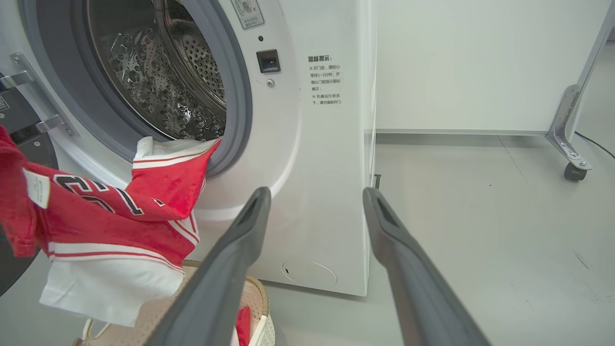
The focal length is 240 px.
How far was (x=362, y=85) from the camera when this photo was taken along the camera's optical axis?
209mm

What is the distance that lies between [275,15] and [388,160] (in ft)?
2.343

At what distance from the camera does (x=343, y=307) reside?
0.468m

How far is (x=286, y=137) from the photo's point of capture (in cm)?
27.1

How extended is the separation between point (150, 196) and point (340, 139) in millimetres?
260

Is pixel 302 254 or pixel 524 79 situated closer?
pixel 302 254

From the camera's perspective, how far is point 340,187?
283 millimetres

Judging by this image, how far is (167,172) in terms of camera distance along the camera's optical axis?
33.4 centimetres

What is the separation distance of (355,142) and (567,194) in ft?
2.418

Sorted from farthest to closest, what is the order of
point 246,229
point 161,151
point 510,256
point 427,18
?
point 427,18 → point 510,256 → point 161,151 → point 246,229

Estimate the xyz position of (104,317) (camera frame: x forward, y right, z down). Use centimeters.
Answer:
(27.8, -24.3, 15.3)

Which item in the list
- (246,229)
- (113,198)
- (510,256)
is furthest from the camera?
(510,256)

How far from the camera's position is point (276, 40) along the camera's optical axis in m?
0.212

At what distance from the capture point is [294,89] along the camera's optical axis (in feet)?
0.761

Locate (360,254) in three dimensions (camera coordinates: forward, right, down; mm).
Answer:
(363, 84, 97)

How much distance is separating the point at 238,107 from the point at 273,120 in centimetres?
4.1

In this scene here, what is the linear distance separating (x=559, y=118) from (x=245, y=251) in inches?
40.44

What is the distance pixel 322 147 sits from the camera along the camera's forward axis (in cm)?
25.2

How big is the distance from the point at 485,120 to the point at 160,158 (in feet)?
2.978

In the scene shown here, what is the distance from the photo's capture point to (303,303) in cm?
48.6

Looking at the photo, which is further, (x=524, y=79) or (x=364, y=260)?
(x=524, y=79)

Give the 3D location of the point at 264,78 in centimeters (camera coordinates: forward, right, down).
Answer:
(23.7, -4.1, -11.4)

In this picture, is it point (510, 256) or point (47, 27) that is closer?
point (47, 27)
